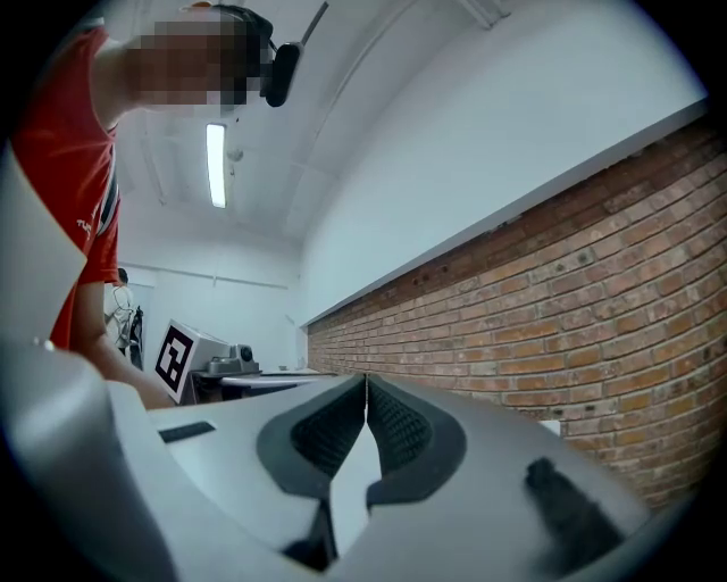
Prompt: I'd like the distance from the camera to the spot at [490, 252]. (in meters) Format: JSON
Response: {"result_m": 0.614}

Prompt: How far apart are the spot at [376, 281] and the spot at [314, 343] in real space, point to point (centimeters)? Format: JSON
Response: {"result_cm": 176.9}

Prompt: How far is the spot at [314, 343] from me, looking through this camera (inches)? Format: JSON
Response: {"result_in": 94.0}

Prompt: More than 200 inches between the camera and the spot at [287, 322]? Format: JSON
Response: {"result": false}

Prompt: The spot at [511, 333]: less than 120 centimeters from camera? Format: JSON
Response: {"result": true}

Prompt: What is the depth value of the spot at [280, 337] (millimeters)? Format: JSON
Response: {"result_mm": 2601}

